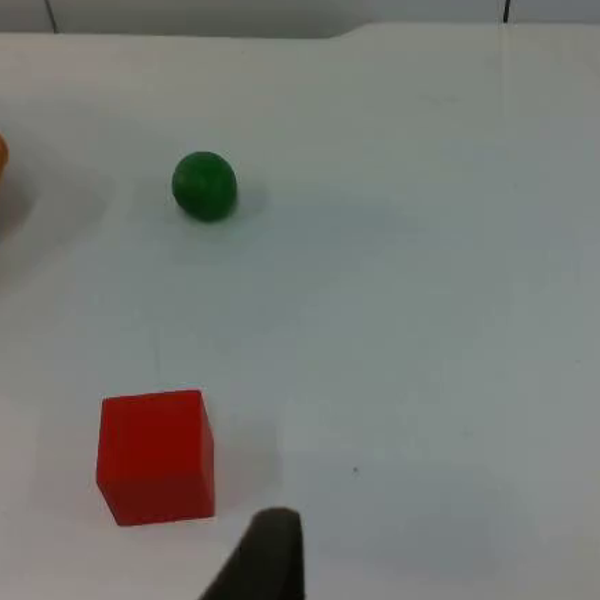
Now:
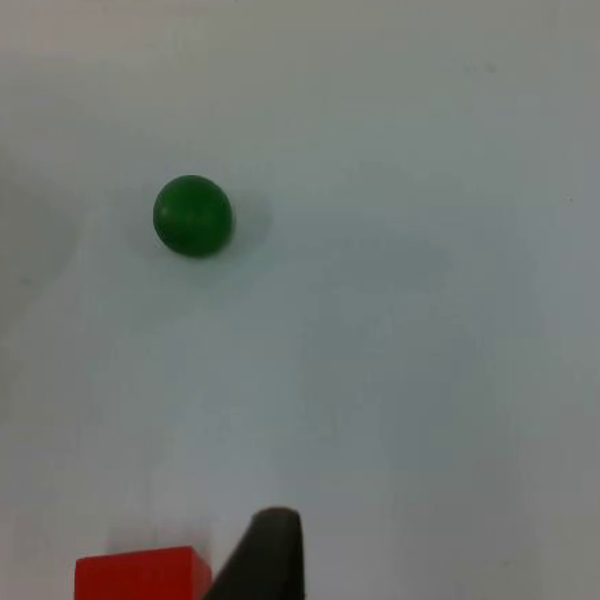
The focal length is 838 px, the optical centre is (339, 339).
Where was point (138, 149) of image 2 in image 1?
[159, 149]
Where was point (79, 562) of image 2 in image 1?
[106, 401]
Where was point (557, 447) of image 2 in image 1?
[508, 353]
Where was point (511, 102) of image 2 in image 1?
[467, 120]
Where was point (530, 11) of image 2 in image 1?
[482, 60]
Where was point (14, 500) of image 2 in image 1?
[44, 391]
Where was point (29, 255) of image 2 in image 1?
[65, 220]
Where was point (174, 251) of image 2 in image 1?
[188, 214]
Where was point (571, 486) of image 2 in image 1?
[520, 380]
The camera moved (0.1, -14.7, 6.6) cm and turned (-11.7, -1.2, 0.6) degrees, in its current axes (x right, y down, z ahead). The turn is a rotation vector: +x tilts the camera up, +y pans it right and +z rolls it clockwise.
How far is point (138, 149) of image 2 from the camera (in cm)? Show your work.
In image 1: (159, 149)
Lens distortion: small
Without the rotation = (159, 149) rotated by (11.7, 1.2, -0.6) degrees = (162, -39)
Parallax in y = -39 − 149 = -188 px
Pixels from centre = -39 − 339 = -378 px
Depth = (focal length × move down − pixels from centre × move ahead) / parallax = (838 × (-14.7) − (-378) × 6.6) / (-188) = (-12318.6 − (-2494.8)) / (-188) = -9823.8 / (-188) = 52.3 cm
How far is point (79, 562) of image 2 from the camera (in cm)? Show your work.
In image 1: (106, 401)
Lens distortion: small
Without the rotation = (106, 401) rotated by (11.7, 1.2, -0.6) degrees = (123, 232)
Parallax in y = 232 − 562 = -330 px
Pixels from centre = 232 − 339 = -107 px
Depth = (focal length × move down − pixels from centre × move ahead) / parallax = (838 × (-14.7) − (-107) × 6.6) / (-330) = (-12318.6 − (-706.2)) / (-330) = -11612.4 / (-330) = 35.2 cm
